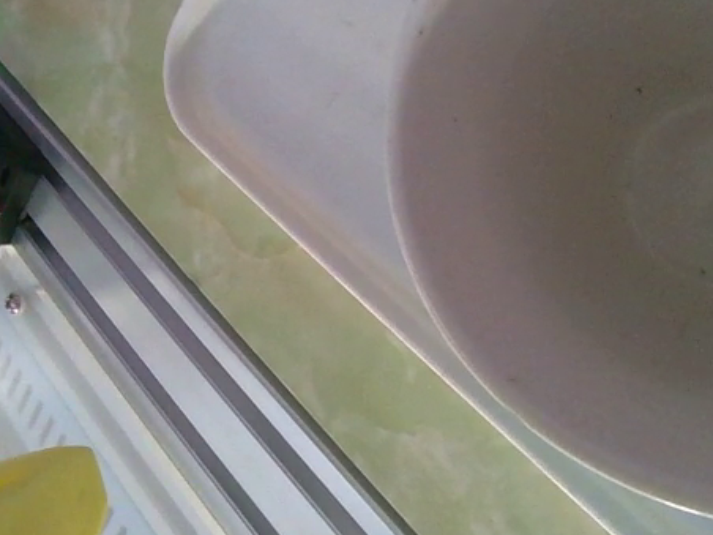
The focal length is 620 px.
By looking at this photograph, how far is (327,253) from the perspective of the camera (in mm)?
201

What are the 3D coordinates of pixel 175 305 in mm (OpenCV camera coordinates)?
(-74, 15, 258)

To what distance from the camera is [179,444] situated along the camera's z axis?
0.855 ft

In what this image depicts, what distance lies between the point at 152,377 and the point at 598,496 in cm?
18.5

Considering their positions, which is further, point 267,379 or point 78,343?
point 78,343

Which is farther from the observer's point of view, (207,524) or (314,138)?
(207,524)

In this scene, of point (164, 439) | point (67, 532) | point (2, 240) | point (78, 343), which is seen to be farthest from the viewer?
point (2, 240)

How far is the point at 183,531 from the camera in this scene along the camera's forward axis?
0.849 feet

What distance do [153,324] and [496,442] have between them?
15.3 cm

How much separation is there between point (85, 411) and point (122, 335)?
0.043m

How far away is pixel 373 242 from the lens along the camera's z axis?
20.0 cm

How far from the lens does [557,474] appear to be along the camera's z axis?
16.6 cm

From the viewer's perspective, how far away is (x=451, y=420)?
19.2 centimetres

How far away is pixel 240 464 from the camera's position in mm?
242

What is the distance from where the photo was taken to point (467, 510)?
19.0 cm

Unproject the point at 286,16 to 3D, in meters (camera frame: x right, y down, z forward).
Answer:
(-0.025, -0.090, 0.216)

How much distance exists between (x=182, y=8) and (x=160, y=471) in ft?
0.609

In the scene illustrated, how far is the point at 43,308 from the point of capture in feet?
1.008

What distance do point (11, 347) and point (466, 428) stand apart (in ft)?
0.810

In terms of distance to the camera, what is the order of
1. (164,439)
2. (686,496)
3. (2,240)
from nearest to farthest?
(686,496) < (164,439) < (2,240)

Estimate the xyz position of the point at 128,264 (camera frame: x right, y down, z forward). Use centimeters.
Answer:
(-9.9, -0.2, 27.4)

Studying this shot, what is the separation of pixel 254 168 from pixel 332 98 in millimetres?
39

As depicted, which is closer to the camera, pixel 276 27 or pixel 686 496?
pixel 686 496
